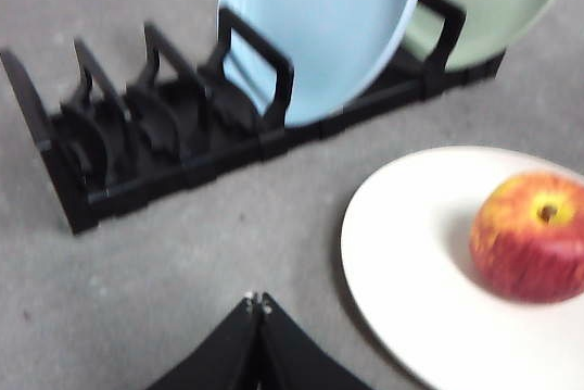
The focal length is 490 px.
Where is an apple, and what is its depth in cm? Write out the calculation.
Pixel: (535, 237)
Endpoints: (532, 172), (532, 302)
Apparent size = 302 − 172 = 130 px
True size ≈ 7.5 cm
Depth = focal length × true size / apparent size = 490 × 7.5 / 130 = 28.3 cm
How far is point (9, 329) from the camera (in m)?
0.287
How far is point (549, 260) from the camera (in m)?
0.262
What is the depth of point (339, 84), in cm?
36.1
